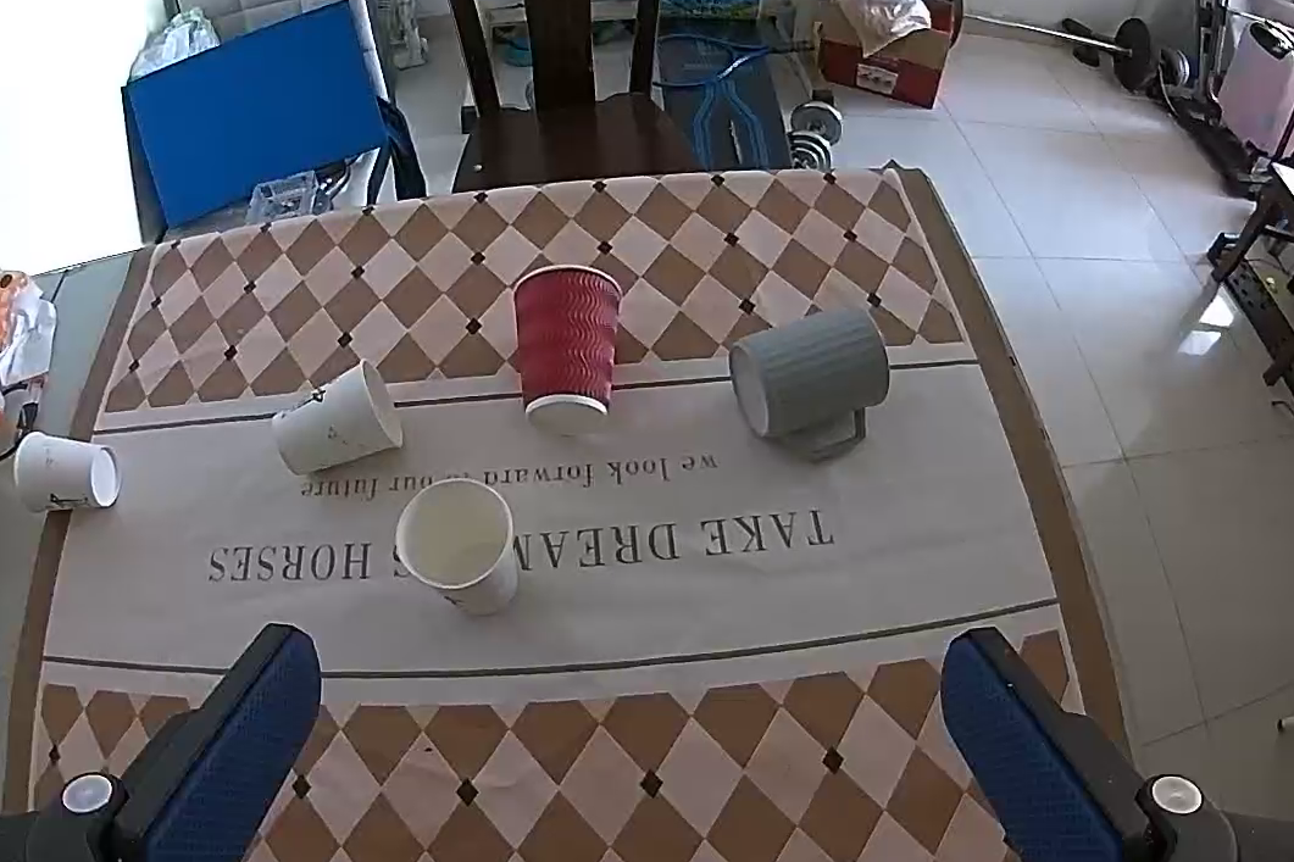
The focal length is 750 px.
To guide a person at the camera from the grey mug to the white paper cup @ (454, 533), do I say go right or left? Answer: left
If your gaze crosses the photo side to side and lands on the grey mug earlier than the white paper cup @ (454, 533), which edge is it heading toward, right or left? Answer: left
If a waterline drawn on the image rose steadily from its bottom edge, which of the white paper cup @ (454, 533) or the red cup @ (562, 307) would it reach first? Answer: the white paper cup
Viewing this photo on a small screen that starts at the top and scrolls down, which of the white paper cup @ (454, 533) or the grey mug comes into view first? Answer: the grey mug
